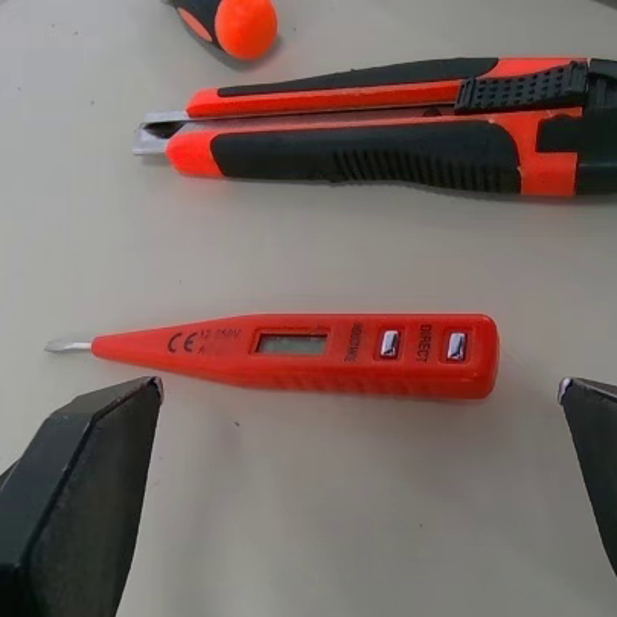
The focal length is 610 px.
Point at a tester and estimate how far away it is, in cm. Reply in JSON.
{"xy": [300, 352], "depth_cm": 13.1}
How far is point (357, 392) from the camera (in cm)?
13.1
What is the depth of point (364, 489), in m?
0.121
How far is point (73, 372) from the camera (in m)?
0.156
